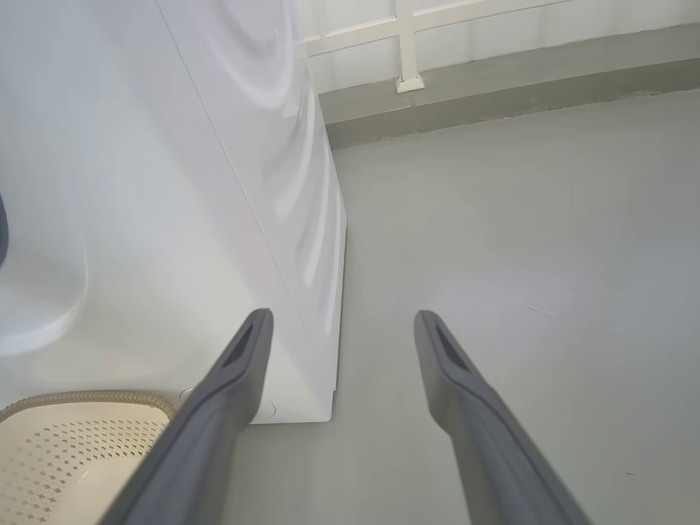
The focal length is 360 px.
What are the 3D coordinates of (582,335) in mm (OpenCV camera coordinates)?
(288, 91, 450)

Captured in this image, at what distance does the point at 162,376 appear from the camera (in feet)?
1.10

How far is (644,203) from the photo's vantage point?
59.0 cm

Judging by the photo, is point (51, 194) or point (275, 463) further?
point (275, 463)

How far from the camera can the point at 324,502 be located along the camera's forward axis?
1.205 ft

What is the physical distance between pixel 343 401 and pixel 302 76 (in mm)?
421

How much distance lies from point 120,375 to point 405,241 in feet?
1.54

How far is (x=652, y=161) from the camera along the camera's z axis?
0.66 metres

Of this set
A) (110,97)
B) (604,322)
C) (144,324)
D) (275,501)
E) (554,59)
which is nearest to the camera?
(110,97)

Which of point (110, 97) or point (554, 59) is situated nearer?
point (110, 97)

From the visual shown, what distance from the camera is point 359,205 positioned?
2.383ft

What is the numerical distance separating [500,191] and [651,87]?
0.48m

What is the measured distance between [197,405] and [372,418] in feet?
1.29

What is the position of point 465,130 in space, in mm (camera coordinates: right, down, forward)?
(272, -313, 847)

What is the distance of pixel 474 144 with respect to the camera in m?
0.80

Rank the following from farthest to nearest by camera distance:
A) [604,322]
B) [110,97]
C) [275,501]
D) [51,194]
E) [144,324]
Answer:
[604,322], [275,501], [144,324], [51,194], [110,97]

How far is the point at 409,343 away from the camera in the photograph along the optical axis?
49.1 centimetres

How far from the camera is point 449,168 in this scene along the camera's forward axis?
0.76m

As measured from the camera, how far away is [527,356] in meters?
0.44

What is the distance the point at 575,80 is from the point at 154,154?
3.044 ft

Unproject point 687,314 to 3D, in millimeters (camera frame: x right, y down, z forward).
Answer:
(414, 64, 440)

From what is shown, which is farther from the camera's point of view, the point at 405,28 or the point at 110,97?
the point at 405,28

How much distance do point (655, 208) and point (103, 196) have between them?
74.1cm
